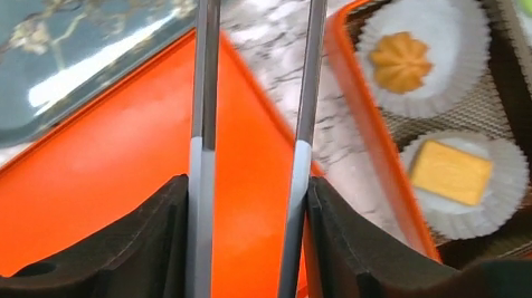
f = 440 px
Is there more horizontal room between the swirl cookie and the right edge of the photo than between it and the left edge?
No
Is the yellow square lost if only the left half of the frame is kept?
Yes
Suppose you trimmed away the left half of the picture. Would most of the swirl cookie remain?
Yes
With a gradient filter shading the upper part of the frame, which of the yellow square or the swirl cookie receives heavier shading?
The swirl cookie
